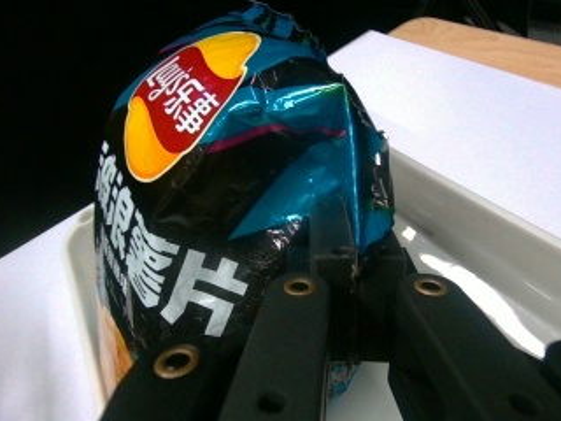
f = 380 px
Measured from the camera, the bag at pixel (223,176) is 10 centimeters away.
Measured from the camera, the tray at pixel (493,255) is 19 centimeters away.
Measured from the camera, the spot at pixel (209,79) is 11 centimeters away.
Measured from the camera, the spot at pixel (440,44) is 38 centimeters away.
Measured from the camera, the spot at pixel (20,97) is 73 centimeters away.
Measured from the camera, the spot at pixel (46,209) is 86 centimeters away.
